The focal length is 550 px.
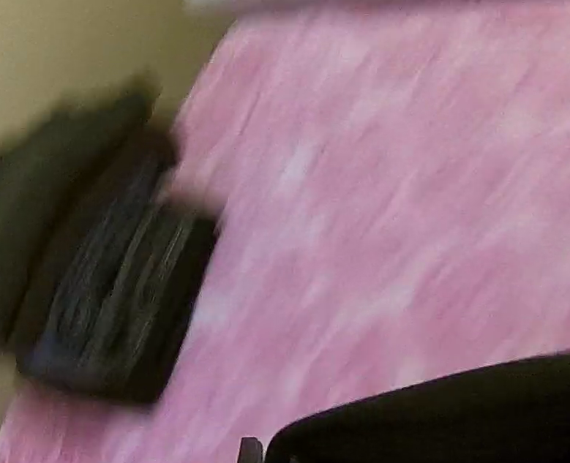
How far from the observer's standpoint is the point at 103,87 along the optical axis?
1.758 m

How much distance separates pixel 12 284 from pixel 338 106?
1.463 ft

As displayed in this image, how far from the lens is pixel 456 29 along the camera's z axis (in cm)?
66.5

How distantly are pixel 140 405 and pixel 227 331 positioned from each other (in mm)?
117

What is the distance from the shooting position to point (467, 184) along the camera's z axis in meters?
0.506

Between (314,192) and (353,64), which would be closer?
(314,192)

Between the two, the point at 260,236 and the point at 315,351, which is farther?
the point at 260,236

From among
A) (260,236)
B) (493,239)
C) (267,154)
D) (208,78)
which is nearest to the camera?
(493,239)

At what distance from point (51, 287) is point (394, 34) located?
558 mm

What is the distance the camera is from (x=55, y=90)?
1.605 m

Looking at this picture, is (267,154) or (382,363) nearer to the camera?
(382,363)

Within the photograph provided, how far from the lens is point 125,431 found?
1.667 feet

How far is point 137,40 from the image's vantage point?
1.863 meters

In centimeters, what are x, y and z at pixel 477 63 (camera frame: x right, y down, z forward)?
(22.9, -20.9, 60.8)

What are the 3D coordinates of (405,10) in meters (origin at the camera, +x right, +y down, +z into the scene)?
(0.175, -0.332, 0.748)

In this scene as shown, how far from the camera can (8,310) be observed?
0.422 m

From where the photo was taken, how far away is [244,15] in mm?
948

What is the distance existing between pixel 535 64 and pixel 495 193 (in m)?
0.197

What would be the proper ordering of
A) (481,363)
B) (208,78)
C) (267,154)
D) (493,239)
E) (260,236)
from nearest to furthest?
(481,363)
(493,239)
(260,236)
(267,154)
(208,78)

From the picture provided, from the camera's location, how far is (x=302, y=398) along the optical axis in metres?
0.443

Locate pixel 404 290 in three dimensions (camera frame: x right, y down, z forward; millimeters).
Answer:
(104, 50, 466)

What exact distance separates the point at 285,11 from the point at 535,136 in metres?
0.554

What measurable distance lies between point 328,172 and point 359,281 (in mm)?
166
